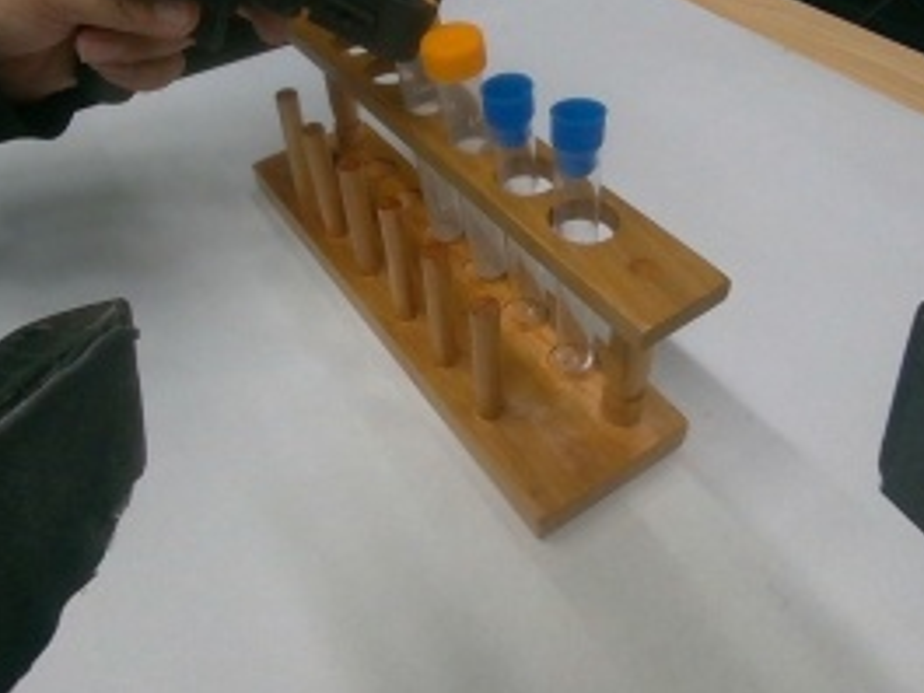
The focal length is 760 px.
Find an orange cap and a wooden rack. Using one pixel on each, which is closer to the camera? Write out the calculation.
Orange cap: pixel (453, 50), depth ≈ 24.5 cm
Wooden rack: pixel (561, 432), depth ≈ 27.0 cm
Depths: 24.5 < 27.0
Closer to the camera: orange cap
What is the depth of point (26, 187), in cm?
41.7
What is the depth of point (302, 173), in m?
0.352
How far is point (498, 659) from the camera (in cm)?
23.1
